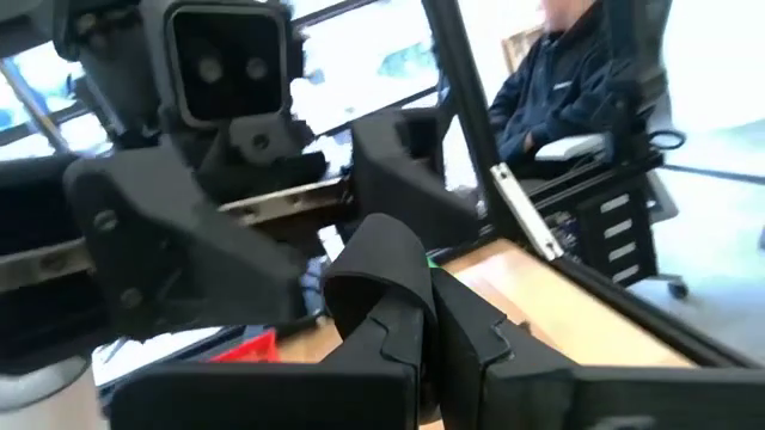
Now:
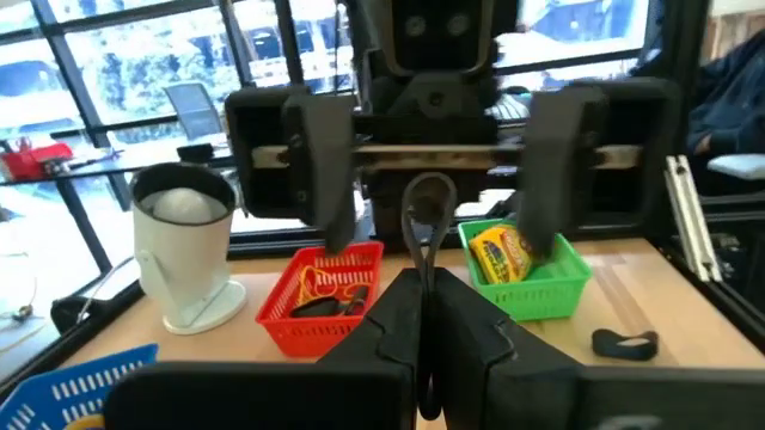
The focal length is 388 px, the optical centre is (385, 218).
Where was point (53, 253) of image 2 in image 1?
out of view
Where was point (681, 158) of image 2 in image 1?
[502, 165]
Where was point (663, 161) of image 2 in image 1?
moved
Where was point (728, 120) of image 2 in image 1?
[537, 117]
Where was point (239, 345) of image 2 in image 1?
out of view
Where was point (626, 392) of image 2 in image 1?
on the gripper
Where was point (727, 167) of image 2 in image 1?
[548, 155]
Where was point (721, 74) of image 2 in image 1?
[520, 84]
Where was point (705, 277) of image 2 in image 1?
[552, 256]
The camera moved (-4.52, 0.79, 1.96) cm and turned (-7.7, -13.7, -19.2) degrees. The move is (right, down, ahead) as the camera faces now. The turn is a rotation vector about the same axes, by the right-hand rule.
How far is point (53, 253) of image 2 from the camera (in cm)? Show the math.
Same point in image 1: out of view, so can't triangulate
Estimated depth ≈ 298.8 cm
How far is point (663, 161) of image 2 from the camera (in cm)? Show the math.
Same point in image 1: it moved, so can't triangulate
Estimated depth ≈ 15.4 cm
